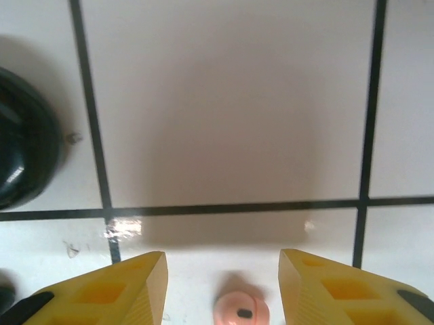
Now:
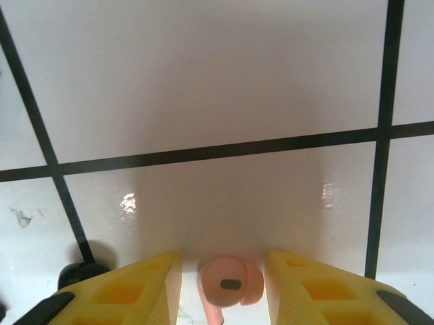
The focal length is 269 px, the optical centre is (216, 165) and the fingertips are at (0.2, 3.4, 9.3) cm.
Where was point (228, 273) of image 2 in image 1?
[242, 304]
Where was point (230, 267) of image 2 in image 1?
[243, 299]
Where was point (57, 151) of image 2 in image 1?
[112, 198]
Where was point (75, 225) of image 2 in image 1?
[115, 257]
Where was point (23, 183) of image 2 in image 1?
[79, 221]
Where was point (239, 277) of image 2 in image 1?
[250, 308]
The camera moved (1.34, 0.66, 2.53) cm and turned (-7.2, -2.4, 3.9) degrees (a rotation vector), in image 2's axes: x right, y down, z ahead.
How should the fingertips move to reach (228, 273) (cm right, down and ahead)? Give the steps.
Match in image 1: (242, 304)
Lens distortion: small
With the camera's turn undone = (242, 304) rotated by (7.2, 2.4, -3.9) degrees = (260, 262)
Shift in x = 260 − 228 = 32 px
Pixels from centre = 260 − 216 = 44 px
Depth = (focal length × move right − pixels from centre × move ahead) / shift = (269 × 1.34 − 44 × 2.53) / 32 = (360.46 − 111.32) / 32 = 249.14 / 32 = 7.8 cm
Right of the camera = (x − centre x) × depth / focal length = (228 − 216) × 7.8 / 269 = 0.3 cm
Down from the camera = (y − centre y) × depth / focal length = (273 − 165) × 7.8 / 269 = 3.1 cm
Offset = (right, down, depth) − fingertips = (0.3, 3.1, 7.8) − (0.2, 3.4, 9.3) = (0.1, -0.3, -1.5) cm
Between the fingers? yes
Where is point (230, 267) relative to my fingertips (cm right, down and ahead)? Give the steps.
Match in image 1: (243, 299)
Lens distortion: small
With the camera's turn undone = (243, 299) rotated by (7.2, 2.4, -3.9) degrees = (260, 257)
Shift in x = 260 − 230 = 30 px
Pixels from centre = 260 − 216 = 44 px
Depth = (focal length × move right − pixels from centre × move ahead) / shift = (269 × 1.34 − 44 × 2.53) / 30 = (360.46 − 111.32) / 30 = 249.14 / 30 = 8.3 cm
Right of the camera = (x − centre x) × depth / focal length = (230 − 216) × 8.3 / 269 = 0.4 cm
Down from the camera = (y − centre y) × depth / focal length = (267 − 165) × 8.3 / 269 = 3.1 cm
Offset = (right, down, depth) − fingertips = (0.4, 3.1, 8.3) − (0.2, 3.4, 9.3) = (0.2, -0.3, -1.0) cm
Between the fingers? yes
